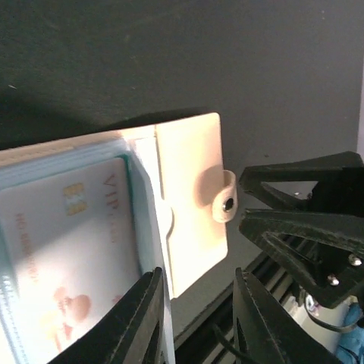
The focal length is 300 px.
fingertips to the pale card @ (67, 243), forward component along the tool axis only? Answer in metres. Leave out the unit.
0.021
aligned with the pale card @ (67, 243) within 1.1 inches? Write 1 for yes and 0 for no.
0
